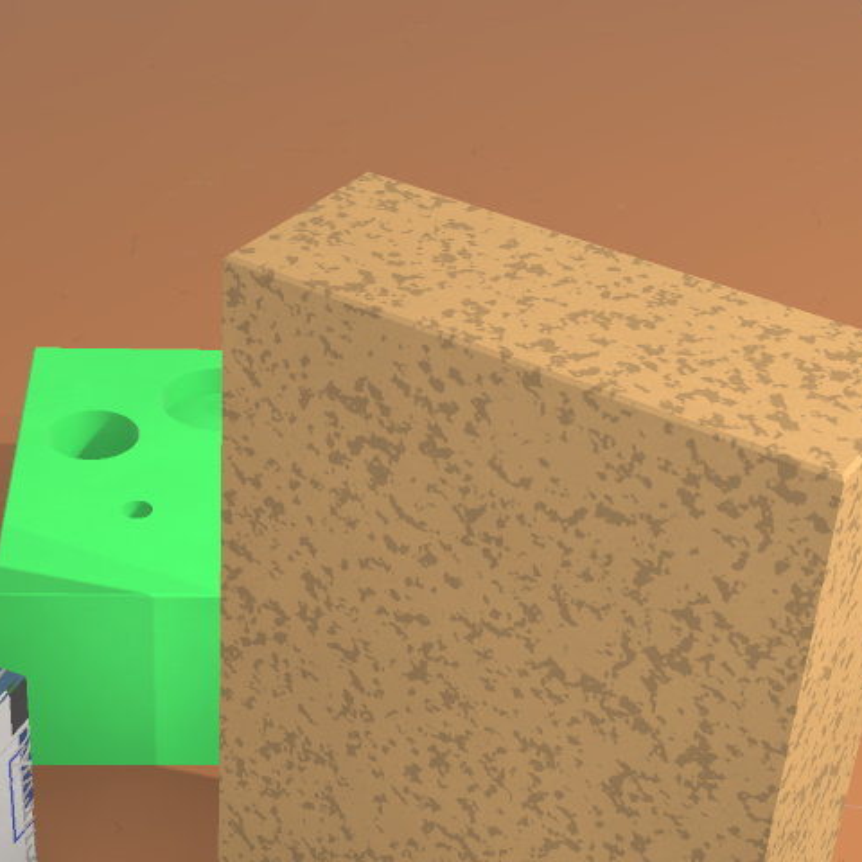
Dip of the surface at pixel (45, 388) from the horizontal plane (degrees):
0
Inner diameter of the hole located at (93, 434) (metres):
0.02
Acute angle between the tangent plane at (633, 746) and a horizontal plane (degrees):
90
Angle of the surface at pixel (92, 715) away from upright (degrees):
0
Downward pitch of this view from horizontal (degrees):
32
